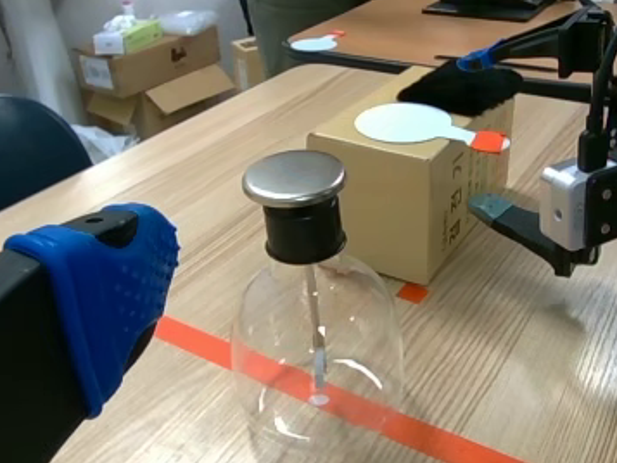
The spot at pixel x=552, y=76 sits 83.4 cm from the camera.
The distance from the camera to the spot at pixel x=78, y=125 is 252.3 cm.
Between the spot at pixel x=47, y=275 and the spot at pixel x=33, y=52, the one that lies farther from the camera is the spot at pixel x=33, y=52.
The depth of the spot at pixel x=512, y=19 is 103.9 cm.
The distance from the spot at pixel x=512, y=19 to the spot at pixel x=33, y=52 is 187.3 cm.
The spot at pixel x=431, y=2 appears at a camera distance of 118.0 cm.
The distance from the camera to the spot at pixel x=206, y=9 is 261.8 cm.
